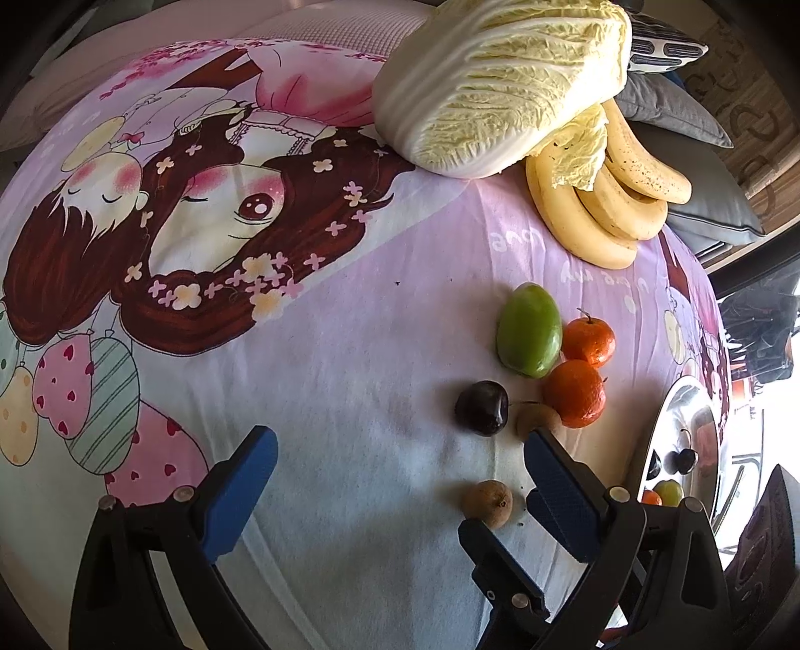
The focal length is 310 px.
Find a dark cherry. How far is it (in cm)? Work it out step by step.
Position in the image: (482, 408)
Endpoints: (473, 432), (493, 381)
Size in pixels = √((493 − 473)² + (432 − 381)²) = 55 px
Actual size ≈ 2.7 cm
Depth = focal length × actual size / size in pixels = 310 × 2.7 / 55 = 15.2 cm
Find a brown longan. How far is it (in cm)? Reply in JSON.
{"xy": [487, 503], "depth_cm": 12.5}
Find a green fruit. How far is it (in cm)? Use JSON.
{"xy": [528, 330], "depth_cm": 14.4}
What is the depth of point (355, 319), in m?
0.15
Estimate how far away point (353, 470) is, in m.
0.13
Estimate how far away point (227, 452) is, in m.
0.12
